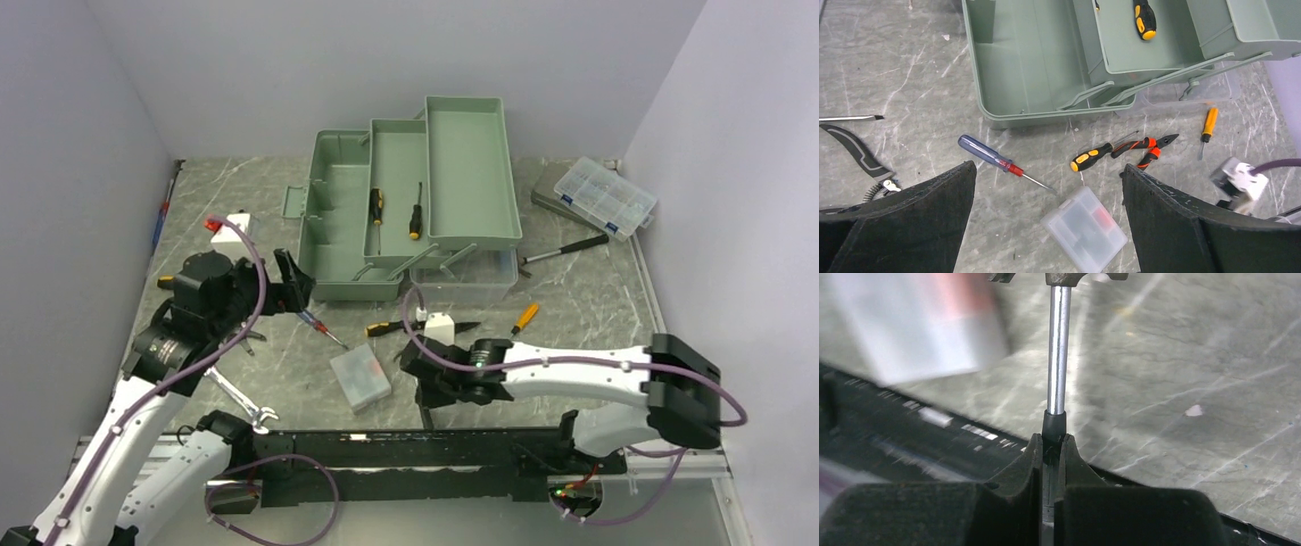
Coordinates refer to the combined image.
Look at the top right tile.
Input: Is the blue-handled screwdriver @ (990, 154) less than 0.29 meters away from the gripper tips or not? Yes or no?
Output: Yes.
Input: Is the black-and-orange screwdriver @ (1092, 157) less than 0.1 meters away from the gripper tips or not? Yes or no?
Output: No.
